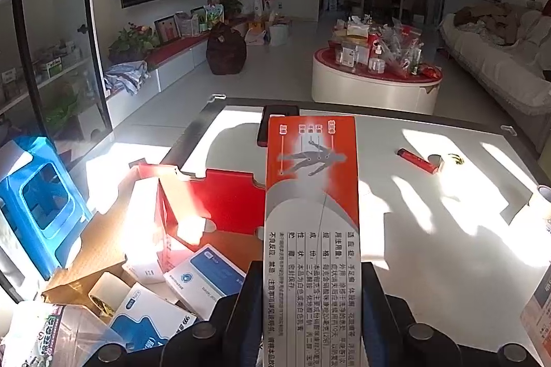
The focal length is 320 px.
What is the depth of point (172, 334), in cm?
22.0
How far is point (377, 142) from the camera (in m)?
0.592
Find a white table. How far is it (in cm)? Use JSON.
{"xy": [444, 203], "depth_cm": 45.7}
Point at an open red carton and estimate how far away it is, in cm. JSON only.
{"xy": [216, 193], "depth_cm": 35.0}
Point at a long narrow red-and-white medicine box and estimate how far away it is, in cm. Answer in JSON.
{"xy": [312, 245], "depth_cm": 10.6}
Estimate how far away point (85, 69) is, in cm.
127.2
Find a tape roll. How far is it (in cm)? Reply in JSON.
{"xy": [548, 199], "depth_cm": 39.9}
